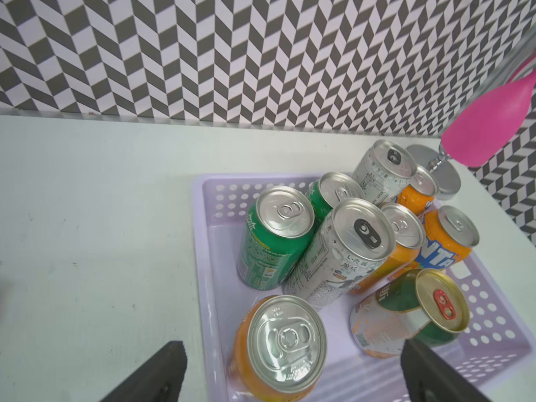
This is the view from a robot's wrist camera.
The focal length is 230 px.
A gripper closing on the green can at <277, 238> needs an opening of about 0.058 m.
